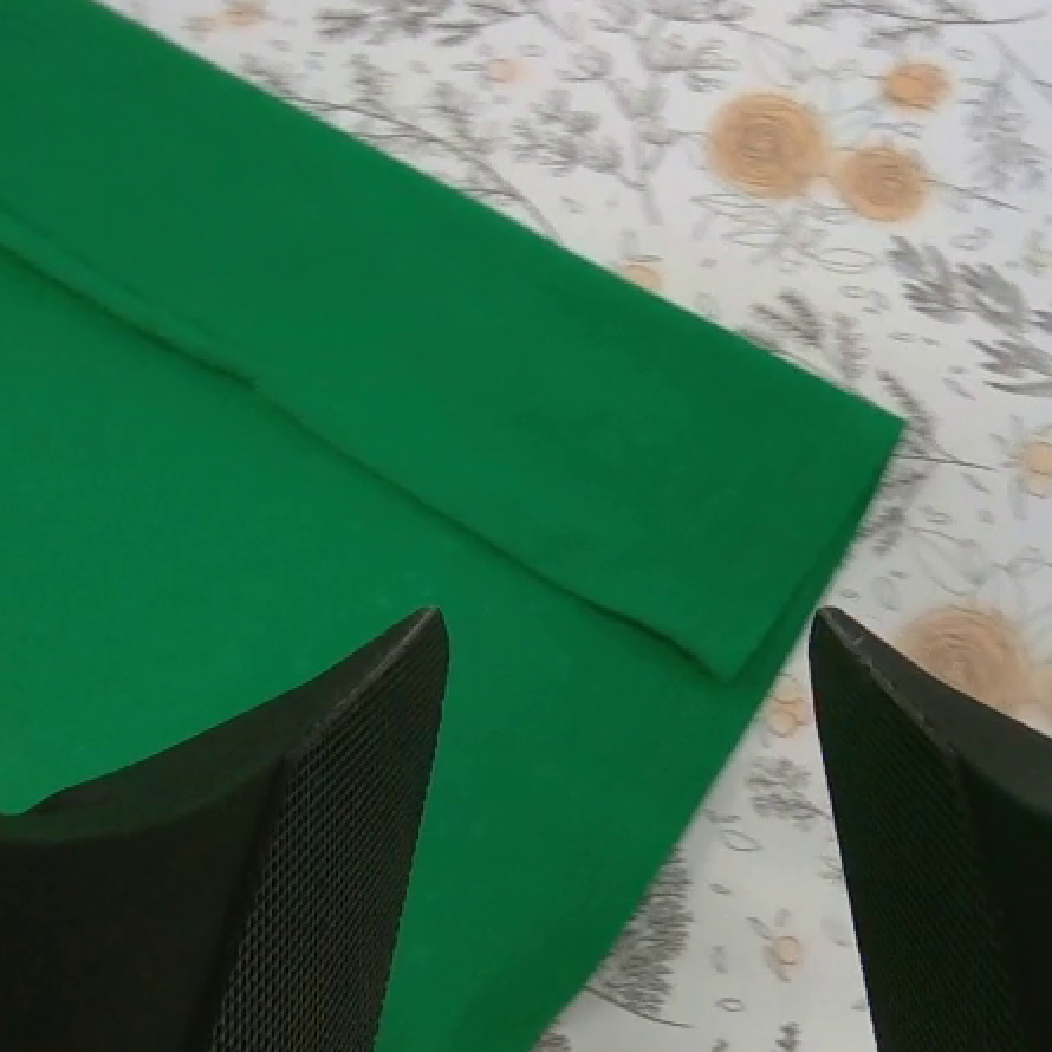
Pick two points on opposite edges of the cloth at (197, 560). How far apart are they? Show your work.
True size ≈ 21.3 cm
Endpoints: (86, 775), (401, 167)
Size in the image = sqrt((401 - 86)^2 + (775 - 167)^2) = 685 px
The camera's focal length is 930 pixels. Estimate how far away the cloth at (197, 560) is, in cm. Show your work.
Distance from the camera = focal length * true size / size in the image = 930 * 21.3 / 685 = 28.9 cm
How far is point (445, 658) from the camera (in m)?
0.147
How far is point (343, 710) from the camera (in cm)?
10.1
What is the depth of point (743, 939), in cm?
25.8
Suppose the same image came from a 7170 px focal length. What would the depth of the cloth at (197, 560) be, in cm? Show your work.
Distance from the camera = focal length * true size / size in the image = 7170 * 21.3 / 685 = 223.0 cm
